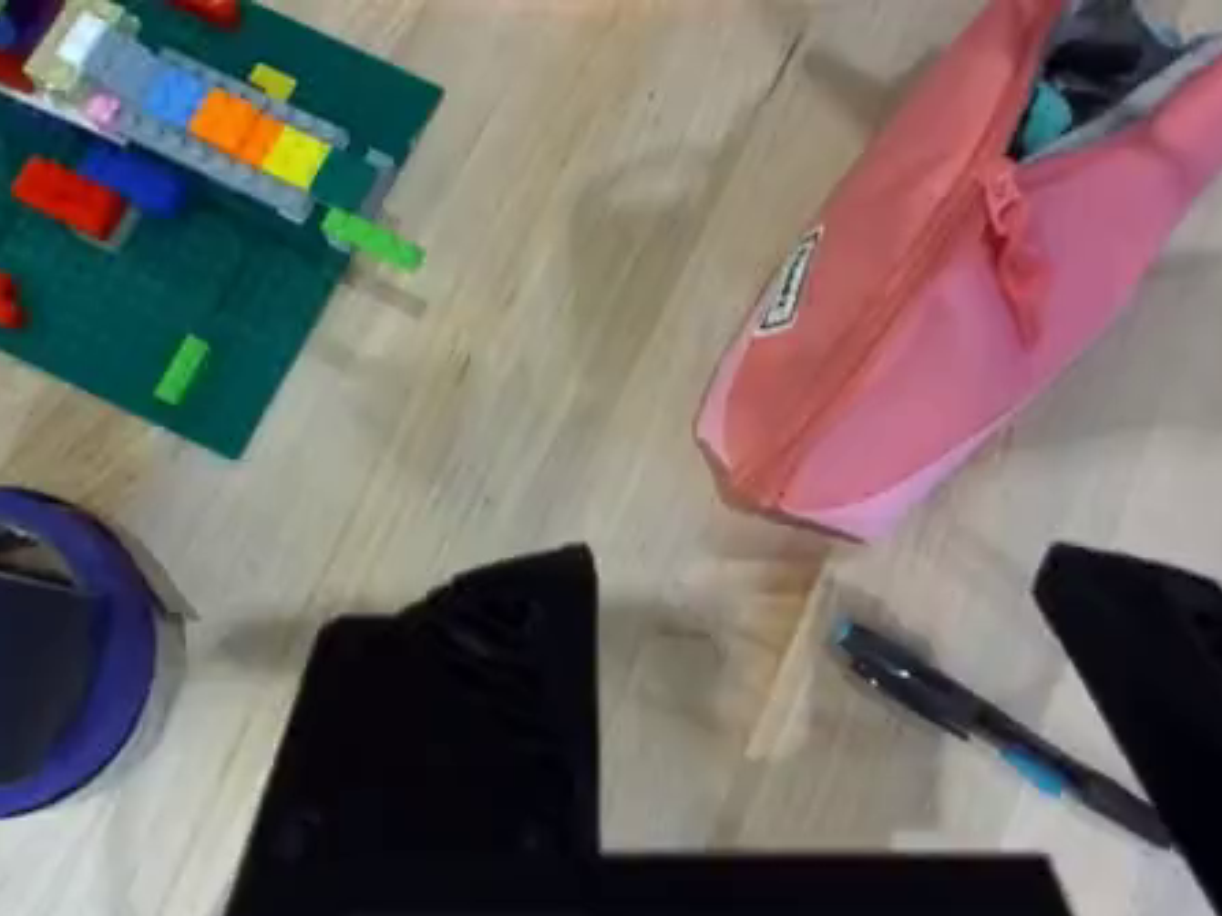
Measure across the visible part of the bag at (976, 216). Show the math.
Actual size ~ 9.8 cm
Endpoints: (874, 139), (1110, 317)
Size in pixels = sqrt((1110 - 874)**2 + (317 - 139)**2) = 296 px
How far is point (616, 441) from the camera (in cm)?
35.7
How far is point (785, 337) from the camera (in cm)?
32.0
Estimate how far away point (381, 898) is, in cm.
9.4
